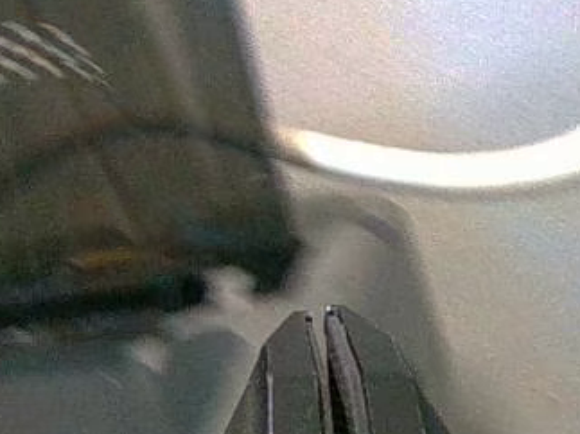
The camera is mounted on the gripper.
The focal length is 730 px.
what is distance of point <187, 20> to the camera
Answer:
32 centimeters
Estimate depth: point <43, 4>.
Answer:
32 centimeters
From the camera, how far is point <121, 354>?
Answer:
34 centimeters
